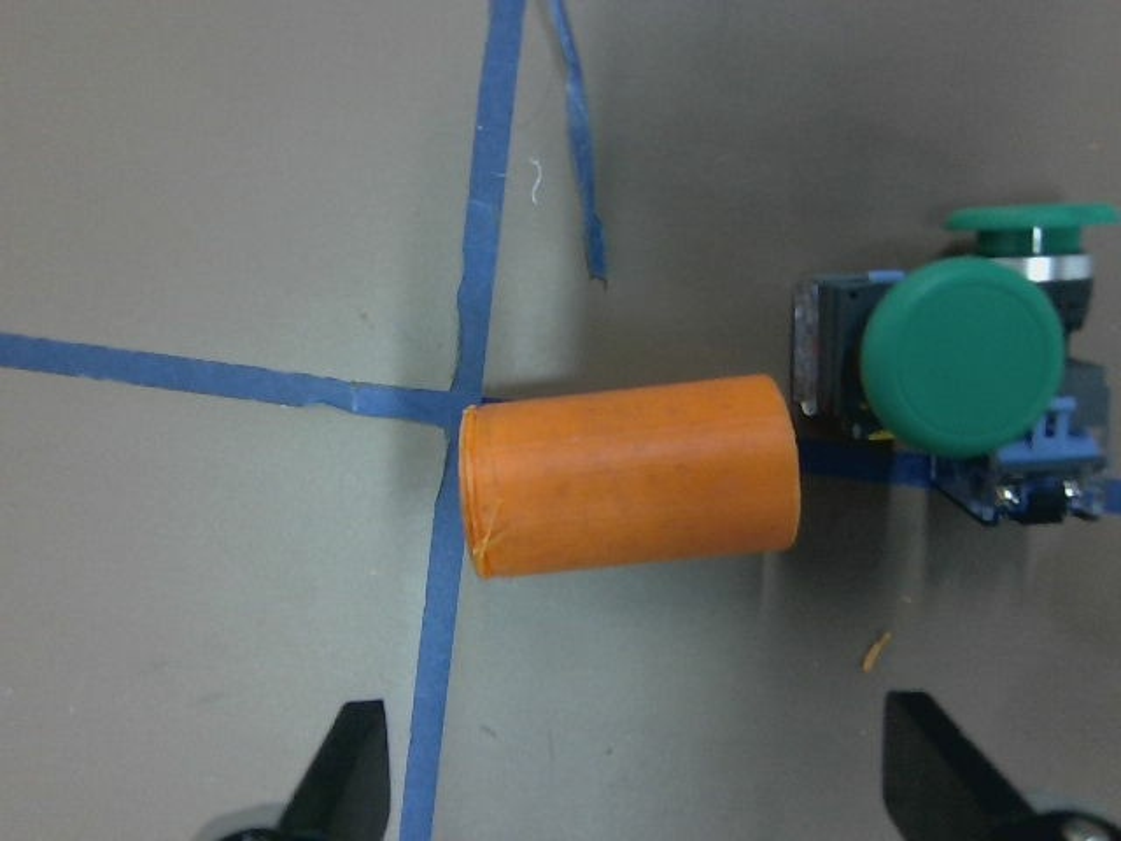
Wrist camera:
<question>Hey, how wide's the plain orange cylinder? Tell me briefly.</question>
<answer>The plain orange cylinder: about 44 millimeters.</answer>
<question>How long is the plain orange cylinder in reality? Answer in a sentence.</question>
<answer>I'd put the plain orange cylinder at 80 millimeters.</answer>
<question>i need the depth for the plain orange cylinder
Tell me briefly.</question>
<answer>Around 194 millimeters.</answer>
